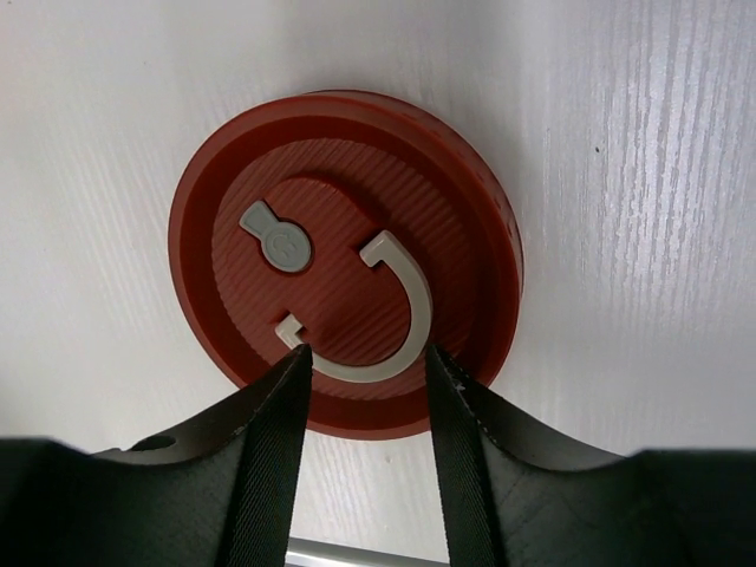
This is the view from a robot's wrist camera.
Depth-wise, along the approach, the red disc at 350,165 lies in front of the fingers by 0.028 metres.
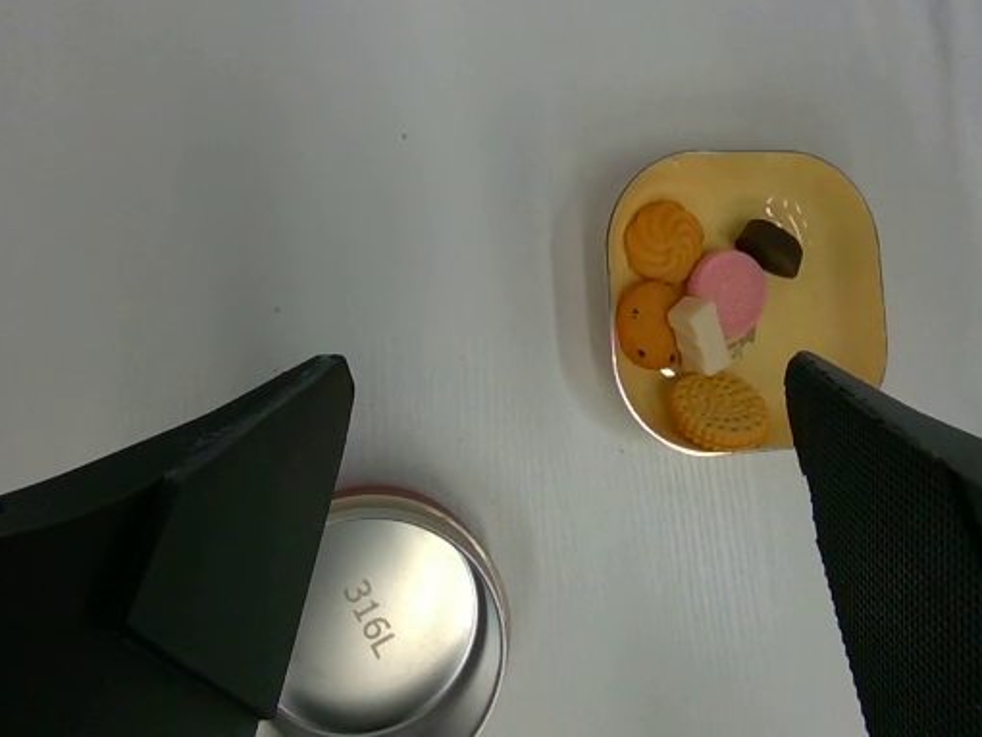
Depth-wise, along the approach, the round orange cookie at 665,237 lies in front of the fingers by 0.173 metres.
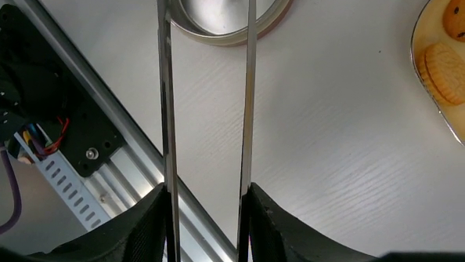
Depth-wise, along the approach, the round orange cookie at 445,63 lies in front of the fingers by 0.100 metres.
